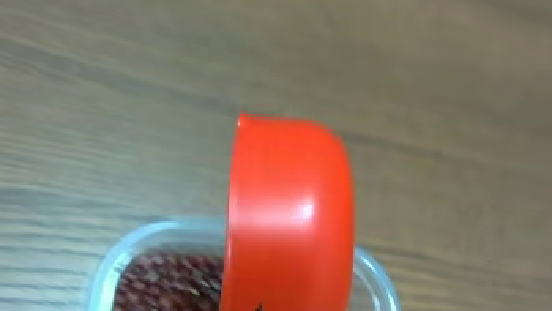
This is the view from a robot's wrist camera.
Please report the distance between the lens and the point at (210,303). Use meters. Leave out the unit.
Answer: 0.265
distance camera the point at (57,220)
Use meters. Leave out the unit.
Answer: 0.299
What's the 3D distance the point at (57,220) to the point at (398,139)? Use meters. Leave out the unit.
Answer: 0.251
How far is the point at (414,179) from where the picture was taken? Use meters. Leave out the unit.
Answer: 0.390
